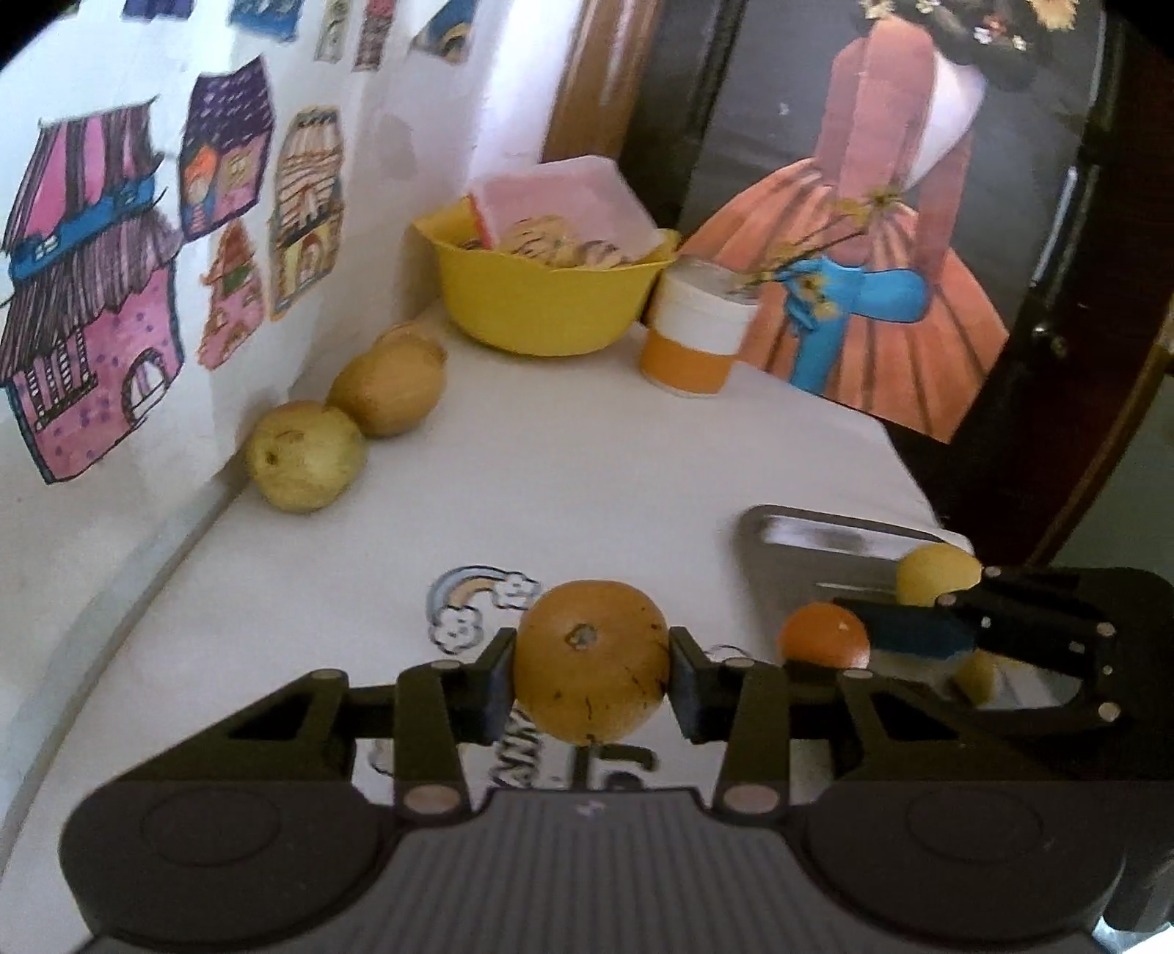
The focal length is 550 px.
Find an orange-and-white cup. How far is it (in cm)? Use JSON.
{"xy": [698, 316], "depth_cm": 40.1}
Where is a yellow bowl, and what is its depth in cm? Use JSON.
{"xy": [511, 303], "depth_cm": 36.8}
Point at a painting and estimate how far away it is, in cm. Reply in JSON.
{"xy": [230, 114], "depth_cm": 12.0}
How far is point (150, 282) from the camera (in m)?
0.123
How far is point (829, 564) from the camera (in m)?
0.311
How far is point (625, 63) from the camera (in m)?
0.387
